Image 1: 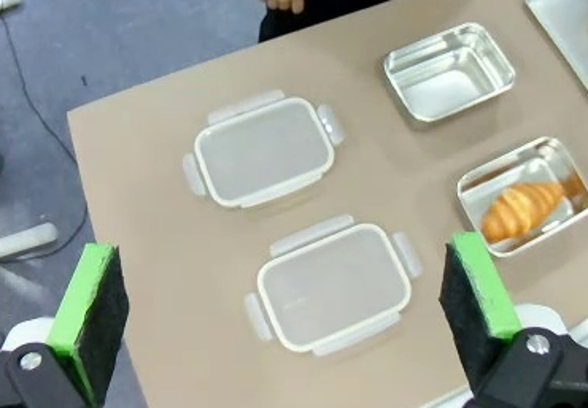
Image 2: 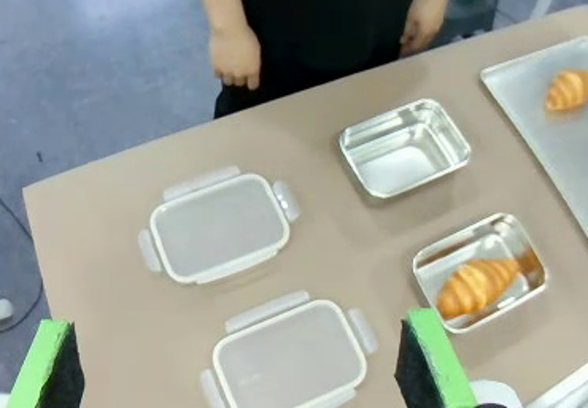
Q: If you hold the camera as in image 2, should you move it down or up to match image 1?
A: Down
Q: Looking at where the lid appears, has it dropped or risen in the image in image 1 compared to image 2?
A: Risen
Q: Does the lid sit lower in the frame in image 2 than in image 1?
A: Yes
